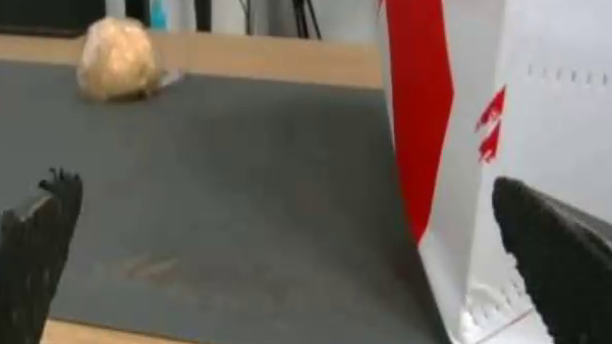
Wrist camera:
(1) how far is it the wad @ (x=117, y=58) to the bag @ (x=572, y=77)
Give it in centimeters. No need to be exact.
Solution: They're about 40 centimeters apart.
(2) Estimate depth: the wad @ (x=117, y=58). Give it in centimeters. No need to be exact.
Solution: That's 49 centimeters.
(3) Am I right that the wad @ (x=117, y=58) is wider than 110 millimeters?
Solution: no
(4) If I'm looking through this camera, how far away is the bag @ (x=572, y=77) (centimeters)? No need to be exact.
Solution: Its depth is about 19 centimeters.
